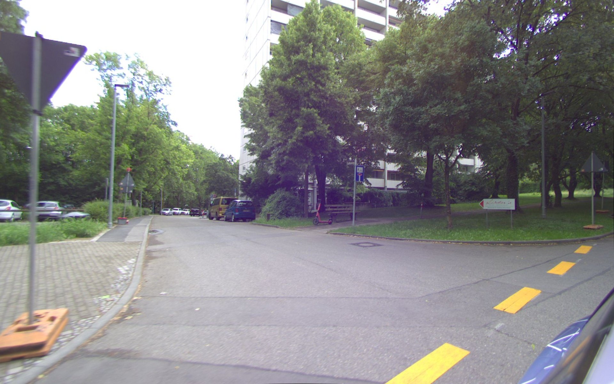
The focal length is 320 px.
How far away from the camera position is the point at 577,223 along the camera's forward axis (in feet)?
43.1

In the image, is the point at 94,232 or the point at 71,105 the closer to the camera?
the point at 94,232

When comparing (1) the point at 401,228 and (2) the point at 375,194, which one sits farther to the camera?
(2) the point at 375,194

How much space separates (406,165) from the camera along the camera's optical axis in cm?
2510

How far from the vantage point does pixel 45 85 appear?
323 centimetres

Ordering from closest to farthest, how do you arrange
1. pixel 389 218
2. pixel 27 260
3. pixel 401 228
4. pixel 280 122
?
pixel 27 260 → pixel 401 228 → pixel 280 122 → pixel 389 218

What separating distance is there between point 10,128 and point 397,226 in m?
31.2

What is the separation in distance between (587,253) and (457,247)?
9.42ft

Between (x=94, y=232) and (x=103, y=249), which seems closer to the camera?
(x=103, y=249)

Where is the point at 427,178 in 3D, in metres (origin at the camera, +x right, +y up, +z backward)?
(10.14, 0.80, -25.80)

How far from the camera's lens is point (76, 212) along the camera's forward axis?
1135cm

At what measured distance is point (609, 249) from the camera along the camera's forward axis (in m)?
8.34

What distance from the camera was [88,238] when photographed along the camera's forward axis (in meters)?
10.3

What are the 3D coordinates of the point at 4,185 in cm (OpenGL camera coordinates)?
(-4708, 43, -5009)

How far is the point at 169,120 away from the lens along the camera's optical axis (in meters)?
45.1

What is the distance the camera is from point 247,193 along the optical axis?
34424 mm

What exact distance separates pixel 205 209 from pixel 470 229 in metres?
30.9

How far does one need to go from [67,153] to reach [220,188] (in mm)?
26966

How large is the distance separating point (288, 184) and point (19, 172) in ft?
146

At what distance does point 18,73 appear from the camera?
10.3 ft

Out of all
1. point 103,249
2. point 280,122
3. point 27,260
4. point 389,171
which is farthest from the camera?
point 389,171

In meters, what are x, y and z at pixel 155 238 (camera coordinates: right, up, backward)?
(-5.22, -1.69, -11.23)

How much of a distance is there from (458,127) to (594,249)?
228 inches
